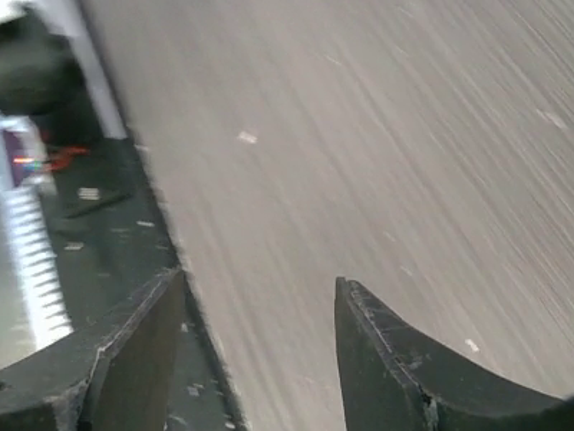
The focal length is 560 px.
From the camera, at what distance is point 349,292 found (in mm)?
130

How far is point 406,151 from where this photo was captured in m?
0.529

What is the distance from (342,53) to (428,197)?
18.1cm

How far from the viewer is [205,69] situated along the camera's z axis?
582 mm

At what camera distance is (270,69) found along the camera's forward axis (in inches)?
22.74

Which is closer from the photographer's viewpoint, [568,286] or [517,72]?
[568,286]

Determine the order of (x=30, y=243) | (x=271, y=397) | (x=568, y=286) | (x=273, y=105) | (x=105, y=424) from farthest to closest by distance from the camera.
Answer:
(x=273, y=105)
(x=30, y=243)
(x=568, y=286)
(x=271, y=397)
(x=105, y=424)

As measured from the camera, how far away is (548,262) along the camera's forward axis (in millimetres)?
477

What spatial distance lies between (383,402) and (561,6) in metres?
0.624

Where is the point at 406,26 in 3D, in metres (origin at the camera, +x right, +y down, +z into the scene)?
(0.125, -0.197, 0.593)

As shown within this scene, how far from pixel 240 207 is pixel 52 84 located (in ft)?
0.617

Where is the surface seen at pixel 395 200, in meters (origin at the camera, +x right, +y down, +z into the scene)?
(0.096, -0.013, 0.508)

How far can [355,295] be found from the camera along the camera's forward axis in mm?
129

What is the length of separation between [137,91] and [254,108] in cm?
12.6

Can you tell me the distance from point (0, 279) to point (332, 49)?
390 mm

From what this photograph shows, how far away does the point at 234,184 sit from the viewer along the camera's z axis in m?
0.522

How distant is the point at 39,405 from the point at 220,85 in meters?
0.535

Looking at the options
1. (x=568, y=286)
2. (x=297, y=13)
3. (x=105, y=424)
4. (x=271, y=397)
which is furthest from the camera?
(x=297, y=13)

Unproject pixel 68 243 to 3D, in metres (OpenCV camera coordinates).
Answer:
(-0.198, 0.025, 0.499)

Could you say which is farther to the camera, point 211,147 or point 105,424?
point 211,147

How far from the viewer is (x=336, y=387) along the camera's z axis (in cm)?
44.1

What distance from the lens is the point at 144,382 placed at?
0.106 m

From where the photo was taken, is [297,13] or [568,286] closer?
[568,286]
